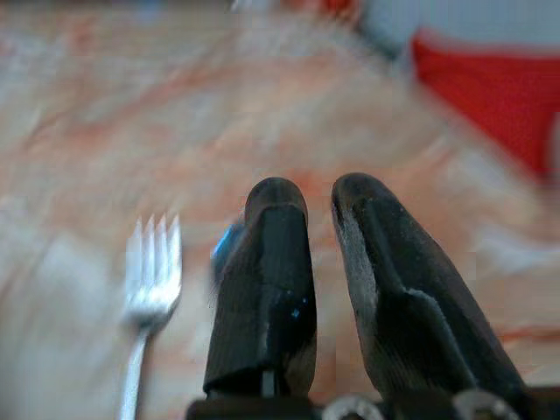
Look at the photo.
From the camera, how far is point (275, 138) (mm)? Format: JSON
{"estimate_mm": 259}
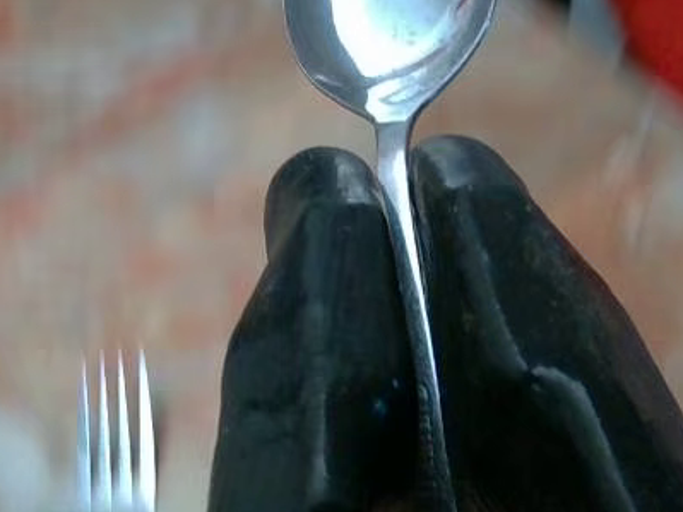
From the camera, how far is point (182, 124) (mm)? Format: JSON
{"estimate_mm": 352}
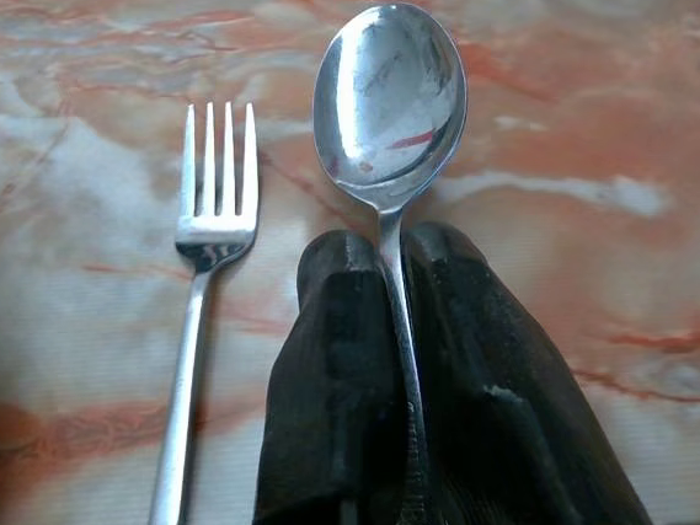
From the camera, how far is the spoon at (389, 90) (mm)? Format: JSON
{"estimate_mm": 124}
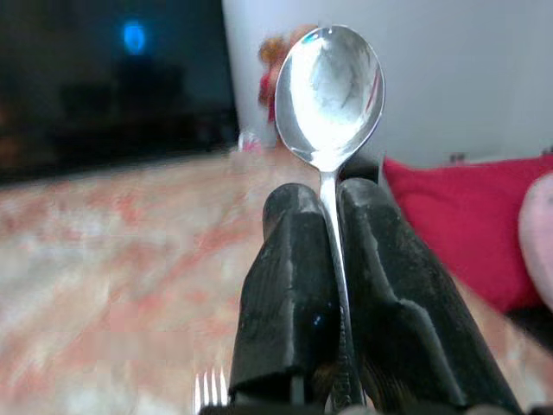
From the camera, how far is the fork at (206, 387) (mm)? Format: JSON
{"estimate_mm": 266}
